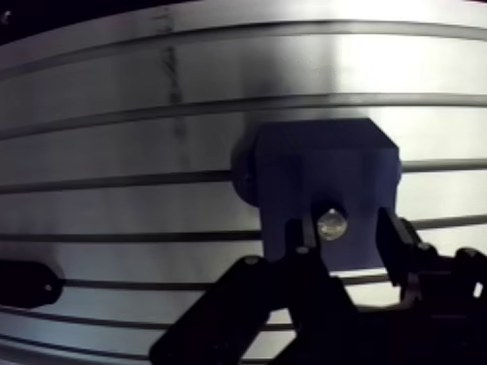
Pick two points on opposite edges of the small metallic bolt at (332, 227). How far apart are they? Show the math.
Physical size ~ 1.5 cm
Edges: (322, 214), (340, 237)
Size in the image = sqrt((340 - 322)**2 + (237 - 214)**2) = 29 px
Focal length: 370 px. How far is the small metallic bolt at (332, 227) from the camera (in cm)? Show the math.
Depth = focal length * physical size / size in the image = 370 * 1.5 / 29 = 19.1 cm
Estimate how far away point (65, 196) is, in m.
0.273
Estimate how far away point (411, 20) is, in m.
0.222
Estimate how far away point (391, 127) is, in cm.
25.2
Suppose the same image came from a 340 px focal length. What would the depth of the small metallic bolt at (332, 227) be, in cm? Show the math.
Depth = focal length * physical size / size in the image = 340 * 1.5 / 29 = 17.6 cm
